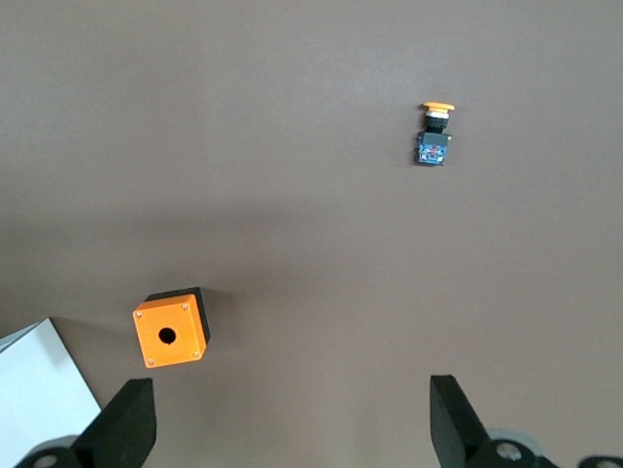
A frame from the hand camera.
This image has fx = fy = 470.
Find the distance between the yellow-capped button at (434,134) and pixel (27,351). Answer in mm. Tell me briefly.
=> Best guess: 568 millimetres.
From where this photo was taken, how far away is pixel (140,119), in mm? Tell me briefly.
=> Maybe 598 millimetres.
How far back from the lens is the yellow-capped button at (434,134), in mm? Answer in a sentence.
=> It's roughly 578 millimetres from the lens.
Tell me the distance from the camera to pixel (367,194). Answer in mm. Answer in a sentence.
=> It's 619 millimetres away.
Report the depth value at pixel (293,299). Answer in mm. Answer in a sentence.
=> It's about 649 millimetres away.
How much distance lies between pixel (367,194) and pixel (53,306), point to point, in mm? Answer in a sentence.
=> It comes to 453 millimetres.
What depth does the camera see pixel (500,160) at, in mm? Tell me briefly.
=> Around 610 millimetres.
